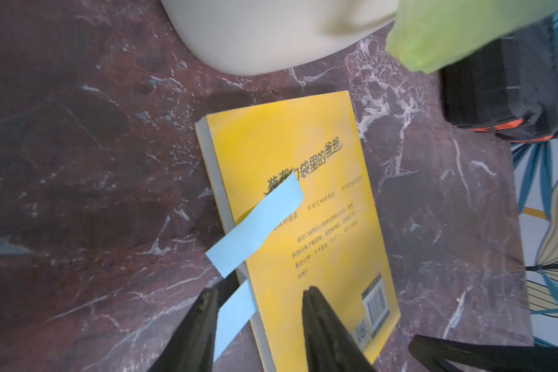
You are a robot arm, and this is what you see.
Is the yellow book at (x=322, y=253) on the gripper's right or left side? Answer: right
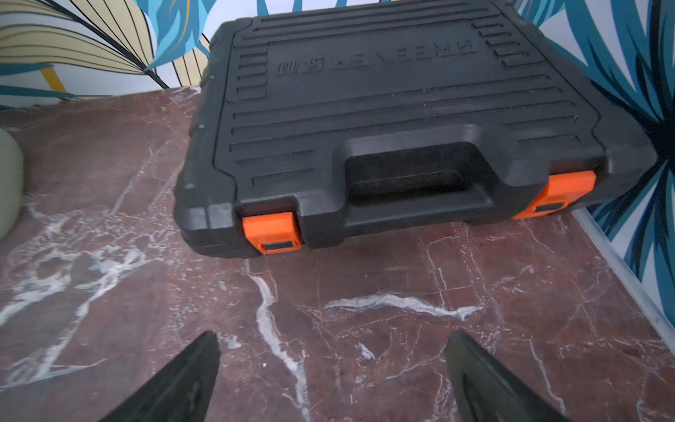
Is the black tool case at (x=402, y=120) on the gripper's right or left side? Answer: right
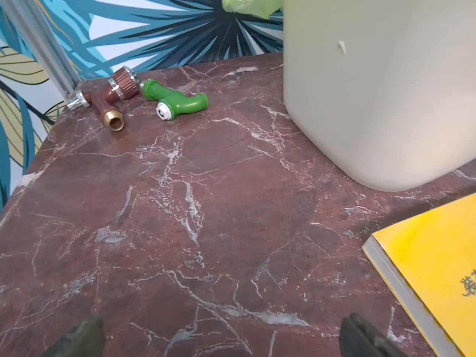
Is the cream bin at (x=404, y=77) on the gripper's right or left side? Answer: right
